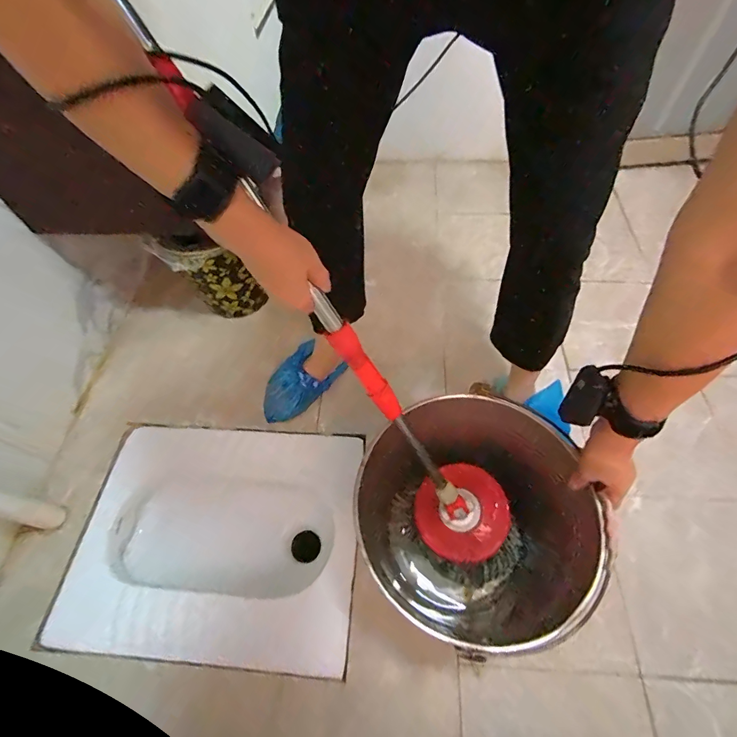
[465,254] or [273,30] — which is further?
[465,254]

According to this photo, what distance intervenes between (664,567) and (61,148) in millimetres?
1355

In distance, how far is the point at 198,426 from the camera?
3.054 ft

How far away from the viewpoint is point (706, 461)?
0.839 m

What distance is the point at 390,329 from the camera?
1.086 metres

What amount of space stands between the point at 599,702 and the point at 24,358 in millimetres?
1255

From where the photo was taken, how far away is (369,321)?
3.595 ft

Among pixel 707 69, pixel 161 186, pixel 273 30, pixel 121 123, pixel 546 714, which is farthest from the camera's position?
pixel 707 69

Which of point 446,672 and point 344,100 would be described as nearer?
point 344,100

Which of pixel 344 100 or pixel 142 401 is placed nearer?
pixel 344 100

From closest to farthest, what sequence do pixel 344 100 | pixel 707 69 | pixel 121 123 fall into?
pixel 121 123, pixel 344 100, pixel 707 69

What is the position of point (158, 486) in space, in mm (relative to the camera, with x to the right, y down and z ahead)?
(-468, 262, 871)

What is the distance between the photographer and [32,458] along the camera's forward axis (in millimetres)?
825

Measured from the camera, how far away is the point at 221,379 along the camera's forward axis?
991 millimetres

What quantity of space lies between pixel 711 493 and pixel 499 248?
2.543 ft

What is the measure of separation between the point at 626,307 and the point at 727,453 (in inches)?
15.39

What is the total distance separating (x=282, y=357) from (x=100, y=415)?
1.470 ft

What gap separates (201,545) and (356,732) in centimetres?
46.7

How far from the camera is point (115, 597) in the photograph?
2.395ft

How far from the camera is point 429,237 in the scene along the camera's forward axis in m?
1.211

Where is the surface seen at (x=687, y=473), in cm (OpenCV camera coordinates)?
(67.7, 22.2, 82.8)

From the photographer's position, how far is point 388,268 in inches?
45.29

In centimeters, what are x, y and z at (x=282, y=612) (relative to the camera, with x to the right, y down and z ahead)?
(-15.5, 44.3, 70.9)
